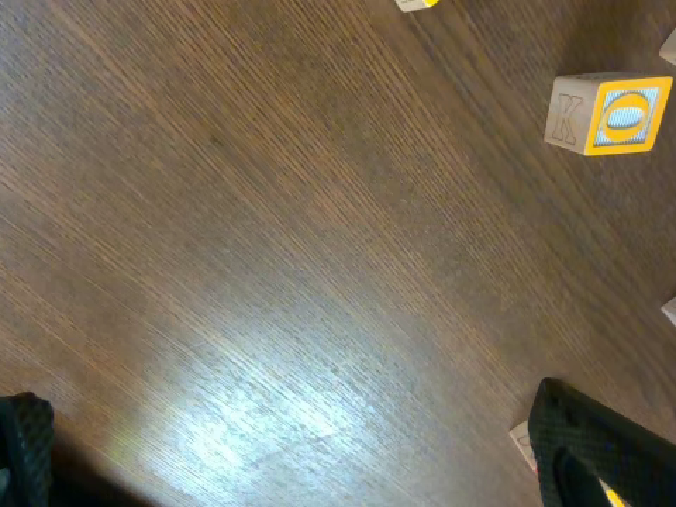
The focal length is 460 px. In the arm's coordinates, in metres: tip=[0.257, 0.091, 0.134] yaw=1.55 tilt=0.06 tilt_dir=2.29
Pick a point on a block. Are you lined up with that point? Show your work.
Block: pixel (606, 107)
Where the gripper would land: (262, 203)
Error right in the picture: about 0.141 m
Error up in the picture: about 0.051 m
Picture right, in the arm's axes = (cos(yaw), sin(yaw)) = (cos(1.55), sin(1.55)) = (0.021, 1.000)
Picture up, in the arm's axes = (-sin(yaw), cos(yaw)) = (-1.000, 0.021)
Move = error right * picture right + error up * picture up = 0.141 * (0.021, 1.000) + 0.051 * (-1.000, 0.021) = (-0.048, 0.142) m
New position = tip + move = (0.257, 0.091) + (-0.048, 0.142) = (0.209, 0.233) m
Length of the move = sqrt((-0.048)^2 + 0.142^2) = 0.150 m
Lined up (within 0.02 m)? 0.150 >= 0.02, so no
